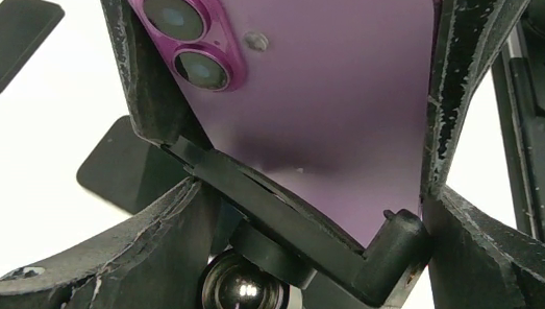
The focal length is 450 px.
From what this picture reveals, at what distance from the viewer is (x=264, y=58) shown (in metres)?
0.109

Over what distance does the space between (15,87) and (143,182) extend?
0.178 meters

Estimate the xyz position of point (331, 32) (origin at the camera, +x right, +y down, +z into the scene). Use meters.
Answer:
(0.013, -0.026, 0.096)

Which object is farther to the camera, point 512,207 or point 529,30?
point 529,30

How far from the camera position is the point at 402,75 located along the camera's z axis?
100mm

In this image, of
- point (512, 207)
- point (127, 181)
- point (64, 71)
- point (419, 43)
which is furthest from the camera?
point (64, 71)

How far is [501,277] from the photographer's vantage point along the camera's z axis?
7.4 centimetres

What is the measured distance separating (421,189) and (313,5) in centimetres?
6.1

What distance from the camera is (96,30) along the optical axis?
0.468 meters

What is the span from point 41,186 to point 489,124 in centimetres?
37.5

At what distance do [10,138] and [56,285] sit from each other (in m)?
0.409

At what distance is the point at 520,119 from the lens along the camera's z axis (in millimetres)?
360

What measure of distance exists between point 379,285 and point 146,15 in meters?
0.087

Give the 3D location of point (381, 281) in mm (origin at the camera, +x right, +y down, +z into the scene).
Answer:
(28, 32, 114)

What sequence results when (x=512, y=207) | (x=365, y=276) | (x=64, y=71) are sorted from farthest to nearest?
(x=64, y=71) > (x=512, y=207) > (x=365, y=276)

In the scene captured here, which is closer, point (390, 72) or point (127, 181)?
point (390, 72)

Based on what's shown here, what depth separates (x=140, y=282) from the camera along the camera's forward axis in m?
0.087

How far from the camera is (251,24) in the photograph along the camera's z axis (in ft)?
0.334

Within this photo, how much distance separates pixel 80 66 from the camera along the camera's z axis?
1.476 ft

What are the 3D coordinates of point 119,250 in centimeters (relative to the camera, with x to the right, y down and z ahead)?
(-2.9, 1.8, 9.1)

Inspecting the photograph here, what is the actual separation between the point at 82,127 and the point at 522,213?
0.373m

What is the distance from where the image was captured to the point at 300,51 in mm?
103
